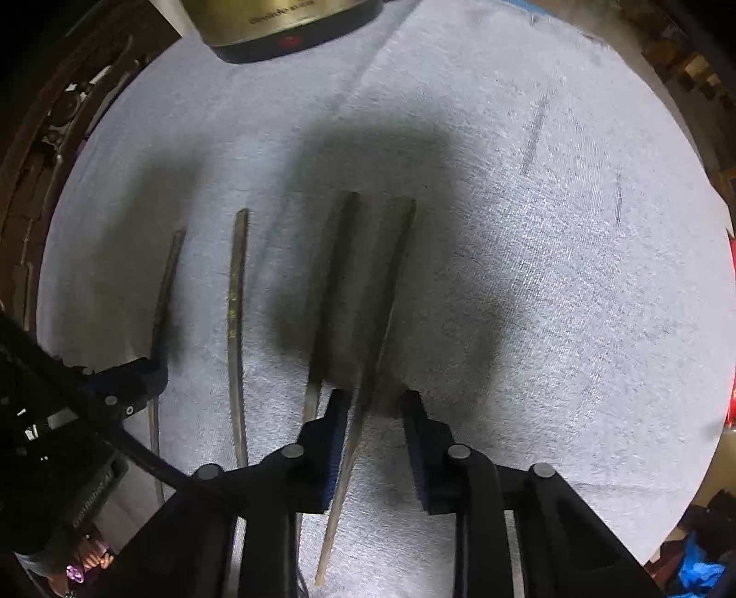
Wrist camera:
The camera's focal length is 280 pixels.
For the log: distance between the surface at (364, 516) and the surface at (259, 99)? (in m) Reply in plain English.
My estimate is 0.223 m.
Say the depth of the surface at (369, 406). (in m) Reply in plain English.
0.109 m from the camera.
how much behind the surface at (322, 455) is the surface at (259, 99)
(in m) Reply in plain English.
Something like 0.040 m.
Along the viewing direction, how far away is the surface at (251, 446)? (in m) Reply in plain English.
0.114 m, roughly.
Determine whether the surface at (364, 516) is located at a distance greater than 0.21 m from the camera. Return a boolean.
false
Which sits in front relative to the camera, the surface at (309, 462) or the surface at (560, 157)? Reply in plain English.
The surface at (309, 462) is closer to the camera.
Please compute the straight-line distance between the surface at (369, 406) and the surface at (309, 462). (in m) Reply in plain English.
Somewhere around 0.044 m.
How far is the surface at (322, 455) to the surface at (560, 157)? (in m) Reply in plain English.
~0.162 m
